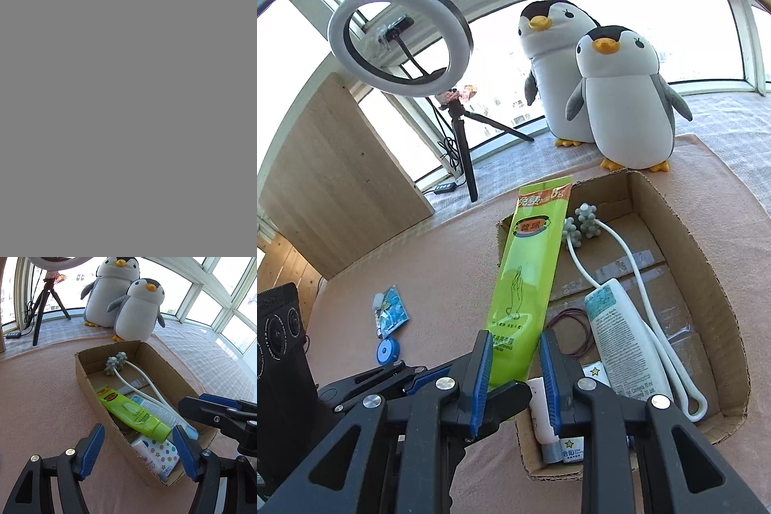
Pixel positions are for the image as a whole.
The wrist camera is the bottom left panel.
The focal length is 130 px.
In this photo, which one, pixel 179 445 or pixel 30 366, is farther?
pixel 30 366

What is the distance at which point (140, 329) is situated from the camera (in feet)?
1.143

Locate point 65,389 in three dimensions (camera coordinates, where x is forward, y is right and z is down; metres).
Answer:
(0.240, -0.126, 0.006)

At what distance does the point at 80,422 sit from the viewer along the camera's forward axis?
20.9 cm

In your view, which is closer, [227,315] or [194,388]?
[194,388]

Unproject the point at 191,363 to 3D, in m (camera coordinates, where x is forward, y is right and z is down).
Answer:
(0.447, 0.232, -0.087)

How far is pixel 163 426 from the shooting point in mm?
171

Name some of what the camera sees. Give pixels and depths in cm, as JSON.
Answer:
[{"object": "cardboard box", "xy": [87, 382], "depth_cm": 18.8}, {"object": "green tube", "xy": [132, 414], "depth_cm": 19.9}]

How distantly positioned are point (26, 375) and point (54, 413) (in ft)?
0.412

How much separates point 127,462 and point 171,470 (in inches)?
2.87

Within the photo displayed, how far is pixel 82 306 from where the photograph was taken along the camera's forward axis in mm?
454

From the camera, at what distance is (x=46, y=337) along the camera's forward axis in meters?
0.327

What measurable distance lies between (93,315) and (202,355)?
50.2cm

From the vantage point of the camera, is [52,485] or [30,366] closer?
[52,485]

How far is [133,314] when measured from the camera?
31.8cm

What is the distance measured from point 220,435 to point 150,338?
401 millimetres

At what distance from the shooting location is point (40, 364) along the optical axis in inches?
10.17

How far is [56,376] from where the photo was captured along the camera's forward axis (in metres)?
0.252
